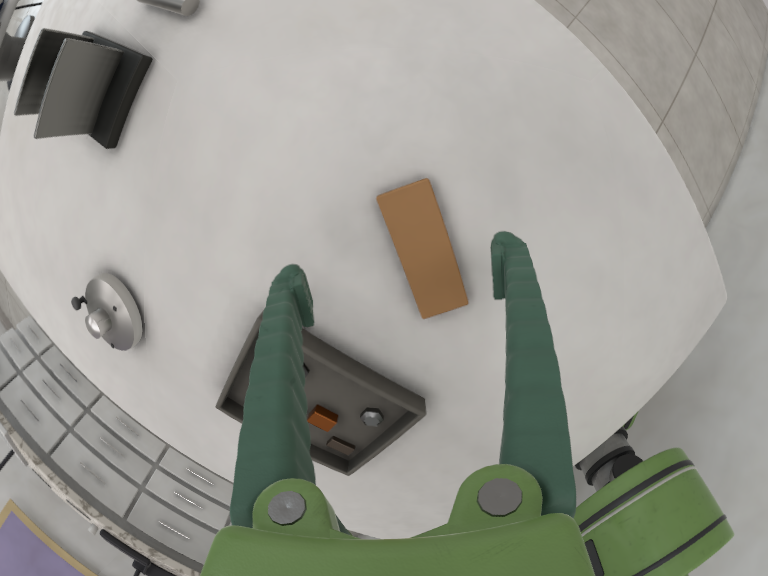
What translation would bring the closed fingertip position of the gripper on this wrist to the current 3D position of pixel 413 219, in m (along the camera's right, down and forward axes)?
(0.015, -0.048, 0.033)

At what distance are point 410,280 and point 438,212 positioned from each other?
0.228 ft

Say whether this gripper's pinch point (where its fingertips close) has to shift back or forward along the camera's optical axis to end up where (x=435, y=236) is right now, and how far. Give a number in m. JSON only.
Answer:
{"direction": "forward", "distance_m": 0.039}

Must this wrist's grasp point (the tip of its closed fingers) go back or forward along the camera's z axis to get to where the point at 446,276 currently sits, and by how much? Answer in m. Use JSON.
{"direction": "forward", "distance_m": 0.053}

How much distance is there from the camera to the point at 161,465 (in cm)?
147.9

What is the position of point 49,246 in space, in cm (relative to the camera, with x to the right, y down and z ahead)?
(-58.2, -7.2, 29.8)

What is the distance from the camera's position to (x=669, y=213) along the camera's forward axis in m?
0.254

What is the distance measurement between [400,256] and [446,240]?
0.045 meters

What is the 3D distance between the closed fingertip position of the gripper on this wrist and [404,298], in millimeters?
81

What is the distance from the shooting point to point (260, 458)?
0.071m

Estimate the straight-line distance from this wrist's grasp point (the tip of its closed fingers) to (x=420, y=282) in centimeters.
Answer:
6.2

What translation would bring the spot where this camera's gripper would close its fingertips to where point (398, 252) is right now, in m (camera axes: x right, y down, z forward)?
(0.002, -0.020, 0.046)

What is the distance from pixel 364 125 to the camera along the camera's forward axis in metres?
0.246

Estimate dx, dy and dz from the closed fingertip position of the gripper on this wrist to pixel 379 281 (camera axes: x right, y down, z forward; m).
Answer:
(-0.016, 0.006, 0.071)

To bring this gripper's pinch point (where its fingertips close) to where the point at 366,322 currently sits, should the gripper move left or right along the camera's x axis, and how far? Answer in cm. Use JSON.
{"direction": "left", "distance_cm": 3.0}

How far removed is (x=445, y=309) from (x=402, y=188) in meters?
0.125

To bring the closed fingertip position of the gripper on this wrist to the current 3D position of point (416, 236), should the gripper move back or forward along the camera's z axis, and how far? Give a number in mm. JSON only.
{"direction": "forward", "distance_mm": 39}

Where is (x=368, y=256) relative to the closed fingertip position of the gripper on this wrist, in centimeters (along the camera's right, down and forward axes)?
(-2.6, -1.8, 6.1)

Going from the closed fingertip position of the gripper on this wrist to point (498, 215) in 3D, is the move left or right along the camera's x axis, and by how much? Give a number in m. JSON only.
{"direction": "right", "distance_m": 0.098}

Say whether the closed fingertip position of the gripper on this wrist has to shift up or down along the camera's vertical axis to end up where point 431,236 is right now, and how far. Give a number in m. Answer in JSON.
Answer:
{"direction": "up", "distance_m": 0.034}
